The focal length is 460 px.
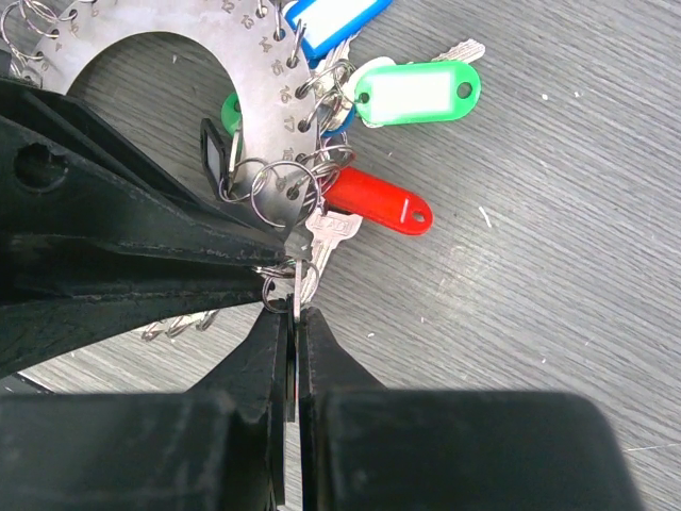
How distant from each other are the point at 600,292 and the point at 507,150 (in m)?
0.072

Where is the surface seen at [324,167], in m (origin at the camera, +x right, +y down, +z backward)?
(-0.006, -0.030, -0.156)

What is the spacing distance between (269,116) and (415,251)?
0.086 meters

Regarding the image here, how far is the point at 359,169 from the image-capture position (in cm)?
19.3

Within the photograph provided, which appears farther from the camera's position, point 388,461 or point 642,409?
point 642,409

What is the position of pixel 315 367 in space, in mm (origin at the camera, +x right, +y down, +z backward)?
(-5, 22, -91)

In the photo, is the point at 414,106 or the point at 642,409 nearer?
the point at 414,106

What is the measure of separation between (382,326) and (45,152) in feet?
0.514

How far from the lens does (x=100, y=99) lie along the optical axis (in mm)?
188

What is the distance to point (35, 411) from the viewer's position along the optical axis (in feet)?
0.104

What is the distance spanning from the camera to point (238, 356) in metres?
0.097

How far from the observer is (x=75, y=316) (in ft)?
0.304

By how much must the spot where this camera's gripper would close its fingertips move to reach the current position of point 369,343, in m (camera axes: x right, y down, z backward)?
(0.028, 0.020, -0.060)

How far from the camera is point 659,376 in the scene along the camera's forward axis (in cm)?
20.8

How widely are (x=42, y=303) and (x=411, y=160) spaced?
0.477ft

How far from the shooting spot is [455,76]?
0.558 ft

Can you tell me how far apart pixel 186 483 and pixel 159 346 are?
200 millimetres

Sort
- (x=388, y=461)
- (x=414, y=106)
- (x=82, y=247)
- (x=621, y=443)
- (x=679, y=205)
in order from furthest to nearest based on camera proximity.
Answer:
(x=621, y=443), (x=679, y=205), (x=414, y=106), (x=82, y=247), (x=388, y=461)

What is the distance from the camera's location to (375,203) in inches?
6.90

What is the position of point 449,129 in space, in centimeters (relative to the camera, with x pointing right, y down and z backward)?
(4.3, -5.0, -18.8)

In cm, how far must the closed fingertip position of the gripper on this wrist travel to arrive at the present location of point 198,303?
3.7

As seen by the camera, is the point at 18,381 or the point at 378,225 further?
the point at 18,381

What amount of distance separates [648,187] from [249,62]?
16.2cm

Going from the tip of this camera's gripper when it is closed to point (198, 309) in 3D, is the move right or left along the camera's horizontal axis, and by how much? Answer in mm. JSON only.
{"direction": "left", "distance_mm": 23}

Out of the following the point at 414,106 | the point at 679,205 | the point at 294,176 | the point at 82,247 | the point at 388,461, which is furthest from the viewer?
the point at 679,205

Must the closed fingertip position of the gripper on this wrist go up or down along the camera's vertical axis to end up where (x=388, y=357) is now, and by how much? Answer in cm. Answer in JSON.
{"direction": "down", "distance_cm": 2.6}

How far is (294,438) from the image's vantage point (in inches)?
3.84
